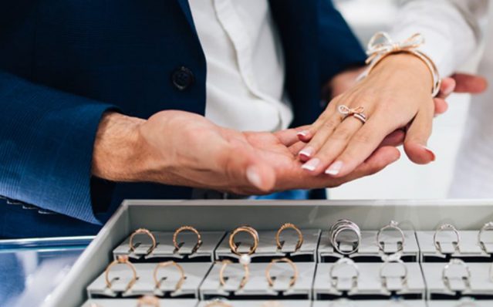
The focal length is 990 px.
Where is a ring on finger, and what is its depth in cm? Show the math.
Position in the image: (352, 113)
Edges: (337, 108), (366, 116)
Apparent span = √((366 - 337)² + (116 - 108)²) = 30 px
Physical span ≈ 2.2 cm
Distance from the camera = focal length × physical span / apparent span = 990 × 2.2 / 30 = 72.6 cm
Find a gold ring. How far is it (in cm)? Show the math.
Position in the image: (120, 262)
Edges: (104, 272), (135, 270)
Apparent span = √((135 - 104)² + (272 - 270)²) = 31 px
Physical span ≈ 1.9 cm
Distance from the camera = focal length × physical span / apparent span = 990 × 1.9 / 31 = 60.7 cm
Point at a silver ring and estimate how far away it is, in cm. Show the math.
Position in the image: (342, 228)
Edges: (340, 220), (349, 254)
Apparent span = √((349 - 340)² + (254 - 220)²) = 35 px
Physical span ≈ 2.2 cm
Distance from the camera = focal length × physical span / apparent span = 990 × 2.2 / 35 = 62.2 cm
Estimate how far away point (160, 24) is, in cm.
73.4
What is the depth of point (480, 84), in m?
0.893
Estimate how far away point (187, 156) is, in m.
0.596
